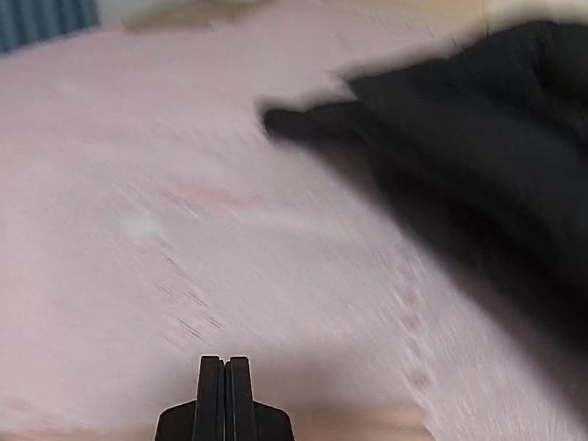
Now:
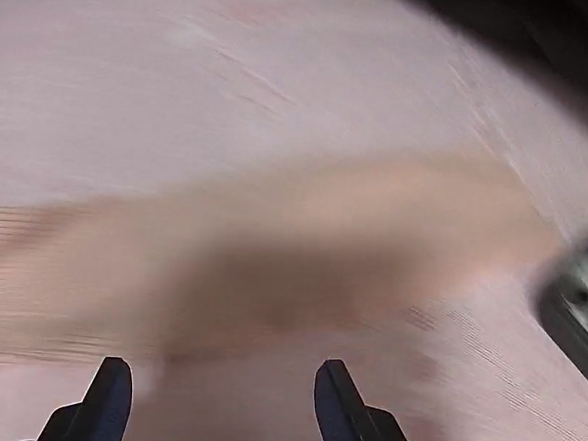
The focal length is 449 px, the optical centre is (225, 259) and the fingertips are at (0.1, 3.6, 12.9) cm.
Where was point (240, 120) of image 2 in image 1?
[173, 349]
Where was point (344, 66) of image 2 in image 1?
[283, 285]
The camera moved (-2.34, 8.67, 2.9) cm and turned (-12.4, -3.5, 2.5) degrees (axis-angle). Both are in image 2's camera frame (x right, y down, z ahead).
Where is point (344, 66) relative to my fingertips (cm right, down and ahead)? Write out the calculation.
In image 1: (283, 285)
Lens distortion: too large to triangulate
Depth by eye ≈ 29.6 cm
Right of the camera ≈ 8.6 cm
Down from the camera ≈ -14.0 cm
From the fingertips = (right, down, depth) − fingertips = (8.6, -14.0, 29.6) − (0.1, 3.6, 12.9) = (8.5, -17.6, 16.7) cm
Between the fingers? no
